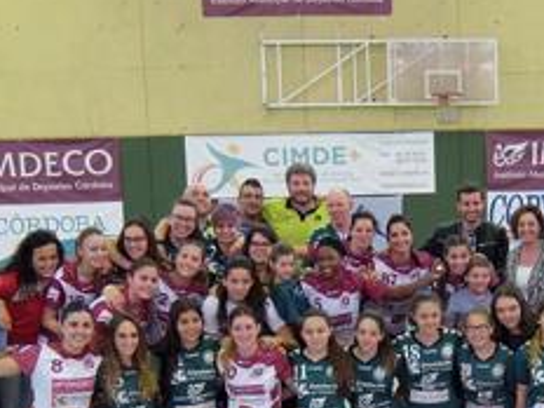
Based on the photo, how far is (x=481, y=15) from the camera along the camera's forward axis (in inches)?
547

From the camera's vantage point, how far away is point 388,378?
5.94 metres

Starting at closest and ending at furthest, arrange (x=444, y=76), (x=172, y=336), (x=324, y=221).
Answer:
(x=172, y=336), (x=324, y=221), (x=444, y=76)

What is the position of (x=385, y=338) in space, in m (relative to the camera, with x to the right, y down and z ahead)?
(0.70, 0.84, 5.98)

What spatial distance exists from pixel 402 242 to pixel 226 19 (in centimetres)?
810

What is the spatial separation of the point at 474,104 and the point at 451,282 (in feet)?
25.2

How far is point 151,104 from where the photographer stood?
14.2 m

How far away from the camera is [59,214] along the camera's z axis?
14.2 metres

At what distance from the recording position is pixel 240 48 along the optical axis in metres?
14.1

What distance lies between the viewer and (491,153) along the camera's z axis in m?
13.9

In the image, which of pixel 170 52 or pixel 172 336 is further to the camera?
pixel 170 52

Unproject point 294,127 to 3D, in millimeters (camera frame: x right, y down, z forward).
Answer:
(339, -1083, 14056)

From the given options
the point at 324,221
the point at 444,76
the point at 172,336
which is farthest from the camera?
the point at 444,76

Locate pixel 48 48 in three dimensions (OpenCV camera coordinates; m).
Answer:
(-3.01, -2.13, 14.24)

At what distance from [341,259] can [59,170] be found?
8.23 m

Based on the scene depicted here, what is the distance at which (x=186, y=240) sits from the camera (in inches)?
267

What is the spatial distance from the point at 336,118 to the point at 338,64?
76 centimetres

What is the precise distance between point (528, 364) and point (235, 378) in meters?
1.79

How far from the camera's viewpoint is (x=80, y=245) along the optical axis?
6402mm

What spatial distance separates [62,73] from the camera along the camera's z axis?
14236 mm

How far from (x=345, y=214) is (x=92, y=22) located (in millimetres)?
7950

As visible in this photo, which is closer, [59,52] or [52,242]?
[52,242]

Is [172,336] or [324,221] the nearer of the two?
[172,336]
